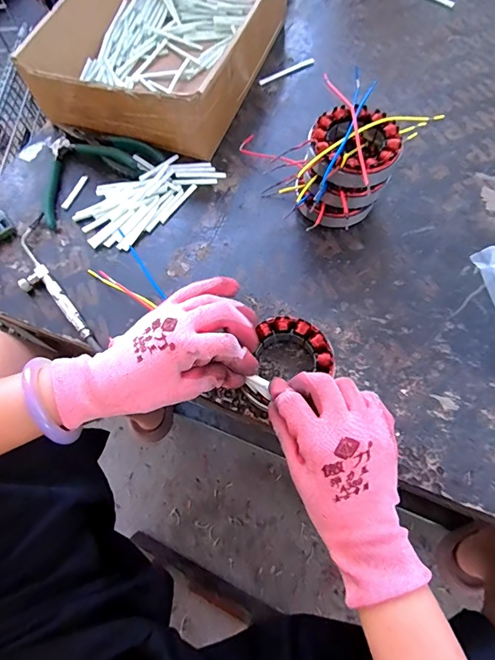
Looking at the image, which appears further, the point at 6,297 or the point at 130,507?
the point at 130,507

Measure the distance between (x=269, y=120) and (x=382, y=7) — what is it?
301mm

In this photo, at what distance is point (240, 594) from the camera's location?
79.6cm

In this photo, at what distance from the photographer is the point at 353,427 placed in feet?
0.910

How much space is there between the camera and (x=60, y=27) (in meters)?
0.490

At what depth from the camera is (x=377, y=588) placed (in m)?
0.254

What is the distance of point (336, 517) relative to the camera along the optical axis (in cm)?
27.4

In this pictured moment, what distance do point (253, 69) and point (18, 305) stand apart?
1.384 ft

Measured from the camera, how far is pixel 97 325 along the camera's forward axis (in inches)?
16.27

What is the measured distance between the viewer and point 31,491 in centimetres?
39.5

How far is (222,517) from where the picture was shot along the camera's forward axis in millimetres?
861

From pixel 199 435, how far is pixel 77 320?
1.901 feet

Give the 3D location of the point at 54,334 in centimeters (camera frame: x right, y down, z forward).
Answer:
(-19.7, 0.4, 41.3)

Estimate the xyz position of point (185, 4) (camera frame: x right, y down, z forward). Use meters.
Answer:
(-0.093, -0.496, 0.584)

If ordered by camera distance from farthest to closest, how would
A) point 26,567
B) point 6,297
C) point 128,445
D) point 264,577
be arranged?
point 128,445, point 264,577, point 6,297, point 26,567

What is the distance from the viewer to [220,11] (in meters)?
0.570

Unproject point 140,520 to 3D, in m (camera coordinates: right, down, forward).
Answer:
(-0.224, 0.399, 0.866)

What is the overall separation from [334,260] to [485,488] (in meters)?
0.249

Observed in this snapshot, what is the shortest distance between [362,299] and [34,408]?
30.8 cm

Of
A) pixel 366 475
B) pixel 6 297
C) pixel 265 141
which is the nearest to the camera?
pixel 366 475

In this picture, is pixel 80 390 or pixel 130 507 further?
pixel 130 507

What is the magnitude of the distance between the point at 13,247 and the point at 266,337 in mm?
317

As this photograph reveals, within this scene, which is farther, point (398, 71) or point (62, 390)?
point (398, 71)
